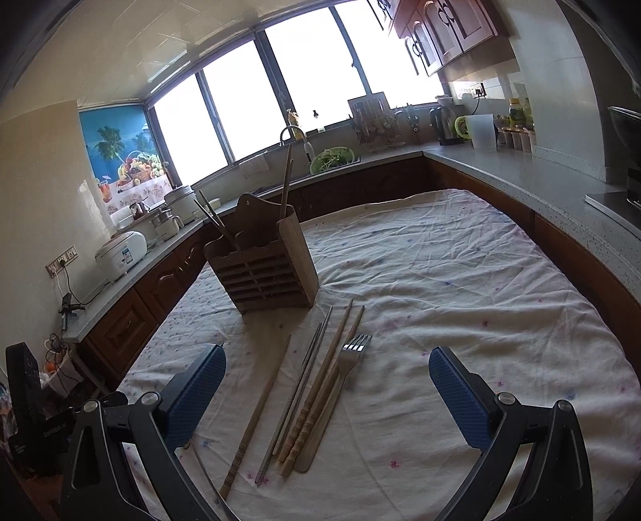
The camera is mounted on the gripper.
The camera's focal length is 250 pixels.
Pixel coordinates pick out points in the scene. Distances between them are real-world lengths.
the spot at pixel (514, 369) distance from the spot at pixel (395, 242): 328 millimetres
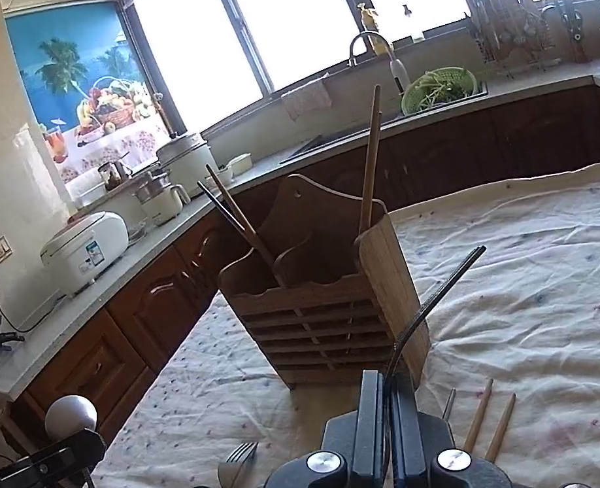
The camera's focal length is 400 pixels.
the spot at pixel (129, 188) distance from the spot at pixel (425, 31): 1567 millimetres
